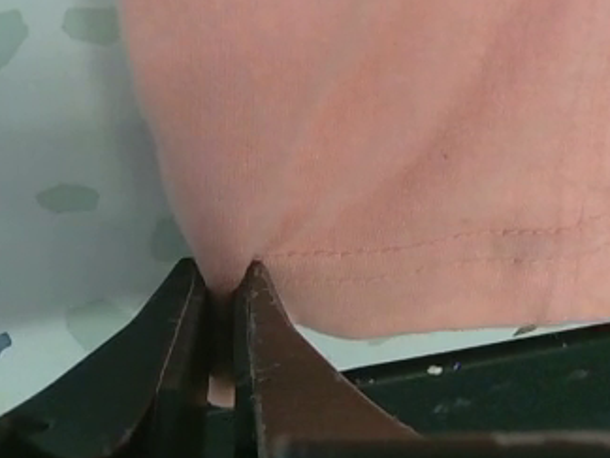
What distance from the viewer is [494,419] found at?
0.216 meters

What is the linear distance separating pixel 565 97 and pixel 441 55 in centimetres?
3.0

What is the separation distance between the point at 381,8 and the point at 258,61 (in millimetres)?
24

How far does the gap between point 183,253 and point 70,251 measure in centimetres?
2.3

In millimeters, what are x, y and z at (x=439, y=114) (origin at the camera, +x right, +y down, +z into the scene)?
(26, -22, 142)

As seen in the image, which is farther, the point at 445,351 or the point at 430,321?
the point at 445,351

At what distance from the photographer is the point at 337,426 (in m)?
0.075

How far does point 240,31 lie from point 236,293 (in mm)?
45

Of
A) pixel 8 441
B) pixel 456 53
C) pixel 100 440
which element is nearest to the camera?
pixel 8 441

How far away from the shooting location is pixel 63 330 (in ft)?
0.519

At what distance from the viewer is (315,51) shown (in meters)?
0.128

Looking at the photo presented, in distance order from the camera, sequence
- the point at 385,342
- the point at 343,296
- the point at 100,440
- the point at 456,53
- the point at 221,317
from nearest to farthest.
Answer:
1. the point at 100,440
2. the point at 221,317
3. the point at 456,53
4. the point at 343,296
5. the point at 385,342

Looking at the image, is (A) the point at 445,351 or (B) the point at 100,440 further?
(A) the point at 445,351

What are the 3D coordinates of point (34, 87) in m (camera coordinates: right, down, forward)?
(-0.048, -0.025, 0.125)

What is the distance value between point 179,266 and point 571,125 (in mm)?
84

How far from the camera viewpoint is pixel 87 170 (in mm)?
138

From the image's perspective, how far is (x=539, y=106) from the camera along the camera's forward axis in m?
0.148

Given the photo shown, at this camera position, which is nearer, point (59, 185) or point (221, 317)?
point (221, 317)

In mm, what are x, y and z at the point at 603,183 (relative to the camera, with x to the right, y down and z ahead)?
(64, -10, 162)

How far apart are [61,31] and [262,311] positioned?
0.058m

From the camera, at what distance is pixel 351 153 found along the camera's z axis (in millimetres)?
141

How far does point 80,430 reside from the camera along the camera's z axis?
7.1cm

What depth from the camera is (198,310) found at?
0.383 ft
